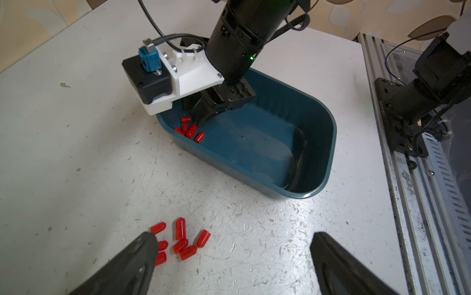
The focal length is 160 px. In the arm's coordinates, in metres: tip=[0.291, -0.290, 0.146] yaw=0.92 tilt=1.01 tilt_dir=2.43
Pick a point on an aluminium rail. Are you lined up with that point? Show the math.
Aluminium rail: pixel (420, 178)
Going straight down, the gripper lands at: (224, 245)
Gap right in the picture ≈ 0.351 m
Gap up in the picture ≈ 0.097 m
Picture right, in the arm's axes = (cos(yaw), sin(yaw)) = (cos(0.92), sin(0.92)) = (0.606, 0.796)
Picture up, in the arm's axes = (-sin(yaw), cos(yaw)) = (-0.796, 0.606)
Move = gap right * picture right + gap up * picture up = 0.351 * (0.606, 0.796) + 0.097 * (-0.796, 0.606) = (0.135, 0.338) m
Target = tip + move = (0.291, -0.290) + (0.135, 0.338) = (0.426, 0.048) m
Length of the move = sqrt(0.135^2 + 0.338^2) = 0.364 m
Lined up (within 0.02 m)? 0.364 >= 0.02, so no
